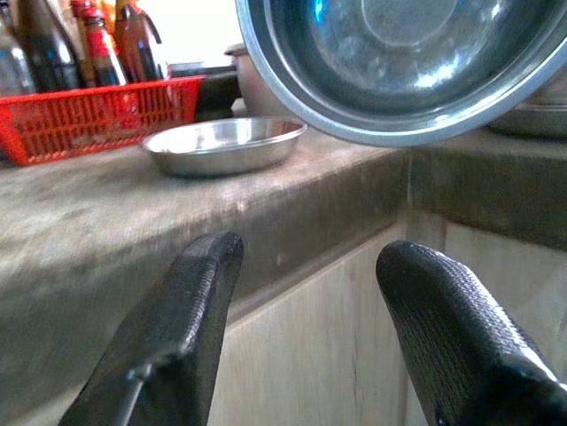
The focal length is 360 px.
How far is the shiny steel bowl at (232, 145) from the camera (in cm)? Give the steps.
Physical span ≈ 14.0 cm
Endpoints: (152, 155), (298, 138)
Span in pixels = sqrt((298 - 152)^2 + (155 - 138)^2) = 147 px
Depth = focal length * physical span / span in pixels = 360 * 14.0 / 147 = 34.3 cm
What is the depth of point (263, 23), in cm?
21.0
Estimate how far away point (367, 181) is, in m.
0.367
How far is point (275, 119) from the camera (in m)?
0.439
